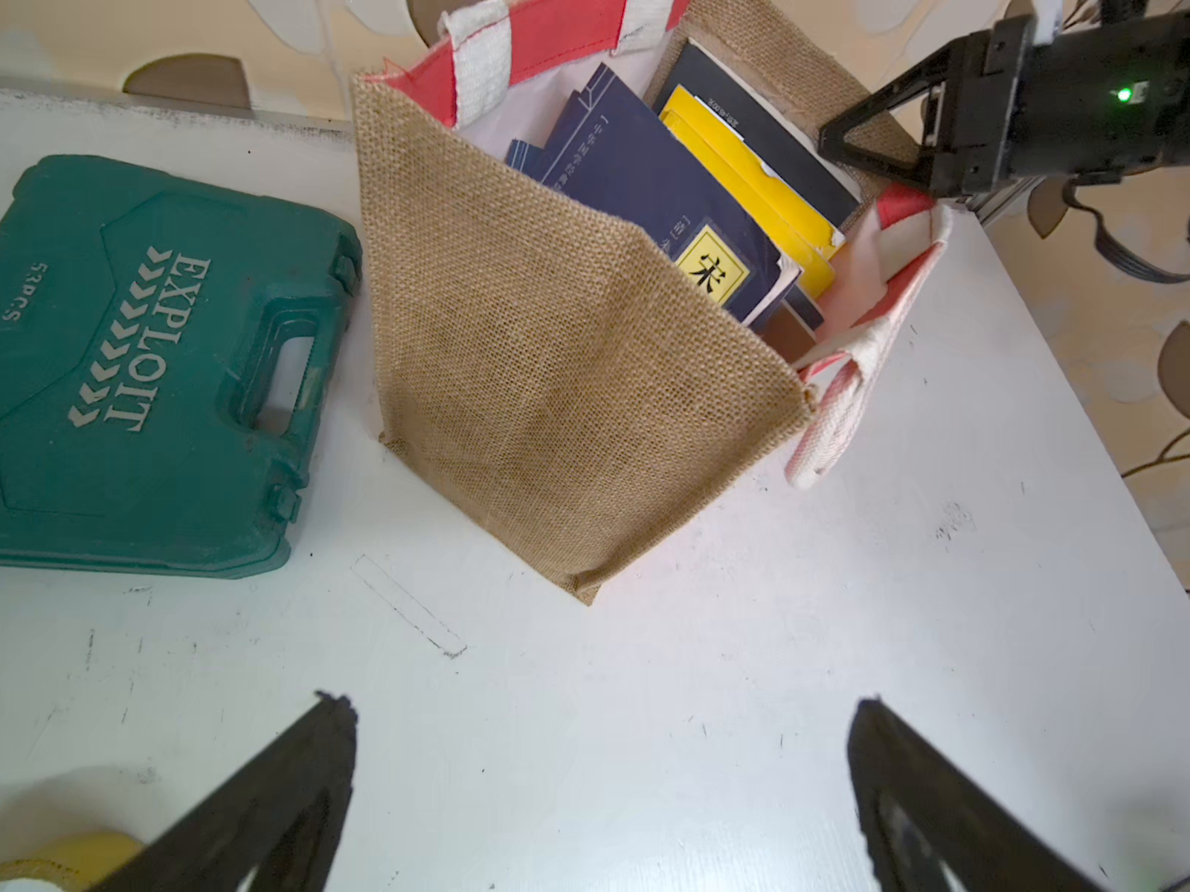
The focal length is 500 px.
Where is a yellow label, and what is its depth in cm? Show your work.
Position in the image: (711, 264)
Endpoints: (690, 243), (737, 289)
Size in pixels = √((737 − 690)² + (289 − 243)²) = 66 px
Actual size ≈ 3.5 cm
Depth = focal length × actual size / size in pixels = 500 × 3.5 / 66 = 26.5 cm
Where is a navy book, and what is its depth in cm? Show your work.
Position in the image: (616, 162)
Endpoints: (561, 113), (761, 309)
Size in pixels = √((761 − 561)² + (309 − 113)²) = 280 px
Actual size ≈ 14.2 cm
Depth = focal length × actual size / size in pixels = 500 × 14.2 / 280 = 25.4 cm
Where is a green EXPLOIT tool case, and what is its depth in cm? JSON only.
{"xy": [81, 450], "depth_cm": 26.7}
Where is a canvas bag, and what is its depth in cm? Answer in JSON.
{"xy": [582, 398], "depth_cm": 19.2}
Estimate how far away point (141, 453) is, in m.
0.27
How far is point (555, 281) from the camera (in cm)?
16.3
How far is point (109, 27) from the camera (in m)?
0.41
